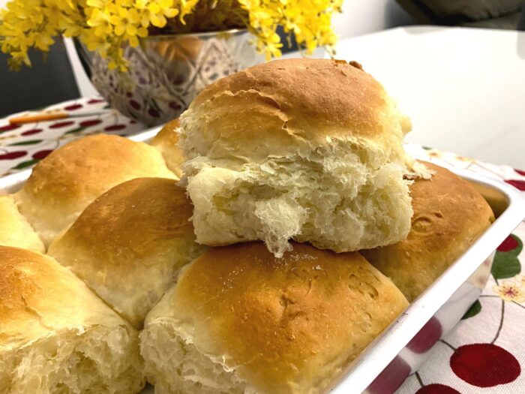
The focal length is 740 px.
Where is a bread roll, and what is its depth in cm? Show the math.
Location: (265, 320)
Edge pixels: (141, 347), (402, 295)
Apparent size = √((402 − 141)² + (347 − 295)²) = 266 px
Actual size ≈ 9.0 cm
Distance from the camera = focal length × actual size ÷ apparent size = 740 × 9.0 ÷ 266 = 25.0 cm
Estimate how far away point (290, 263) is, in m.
0.26
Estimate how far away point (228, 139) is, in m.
0.26
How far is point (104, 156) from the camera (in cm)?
32.3
